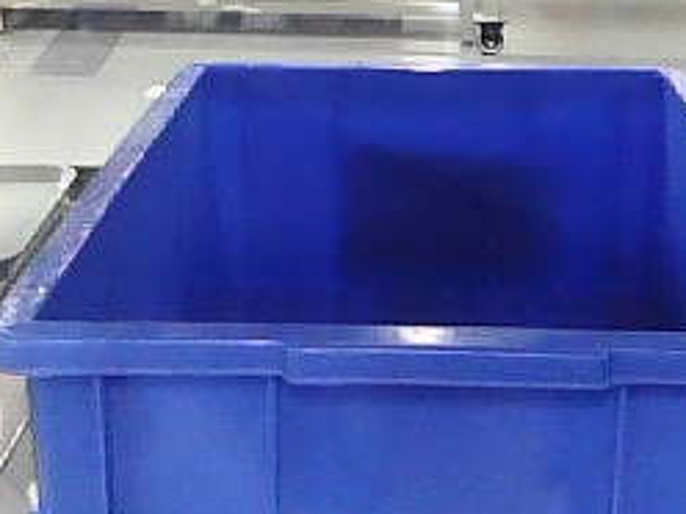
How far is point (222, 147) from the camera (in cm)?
96.8
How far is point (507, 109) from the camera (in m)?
0.959
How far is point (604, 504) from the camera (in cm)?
54.6
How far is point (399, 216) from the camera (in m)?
0.976
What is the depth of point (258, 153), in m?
0.969
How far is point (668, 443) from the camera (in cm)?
53.8
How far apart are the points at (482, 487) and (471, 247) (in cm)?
44.6
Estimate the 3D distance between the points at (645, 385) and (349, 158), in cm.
47.3
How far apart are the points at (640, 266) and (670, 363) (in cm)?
47.0
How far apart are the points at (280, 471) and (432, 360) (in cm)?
8.5
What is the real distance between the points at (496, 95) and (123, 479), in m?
0.482
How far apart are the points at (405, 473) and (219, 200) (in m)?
0.469
